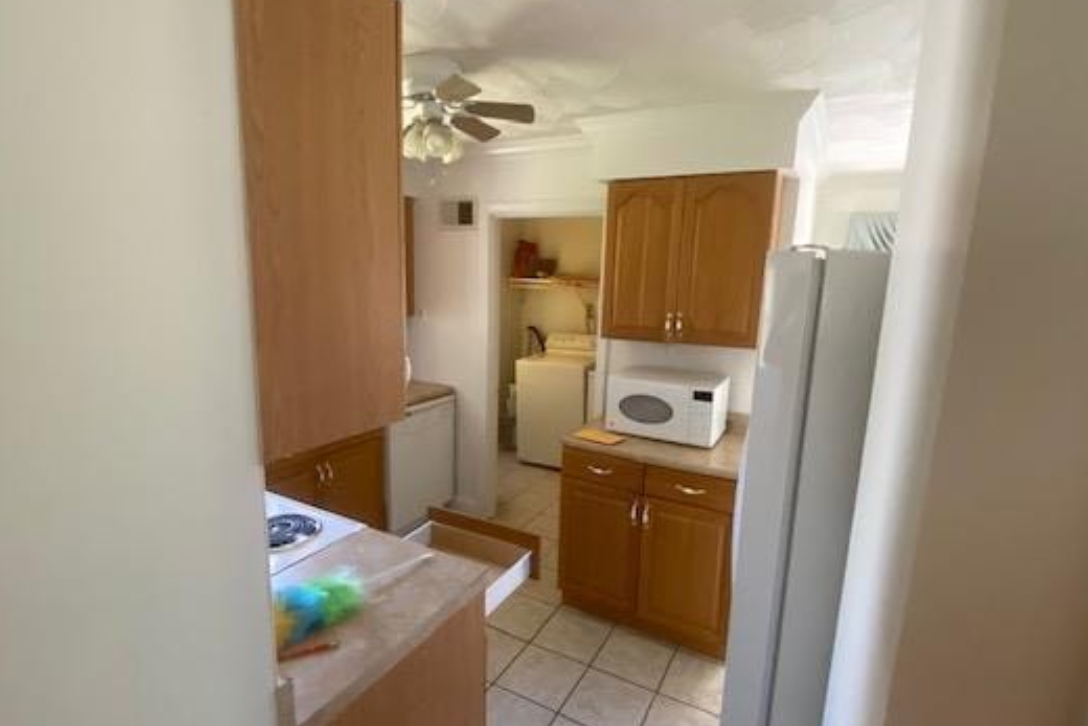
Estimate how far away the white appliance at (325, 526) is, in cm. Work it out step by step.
Endpoints: (268, 520), (357, 521)
True span ≈ 26.9 cm
Span in pixels = √((357 - 268)² + (521 - 520)²) = 89 px
Focal length ≈ 520 px
Depth = focal length · true span / span in pixels = 520 · 26.9 / 89 = 157.2 cm
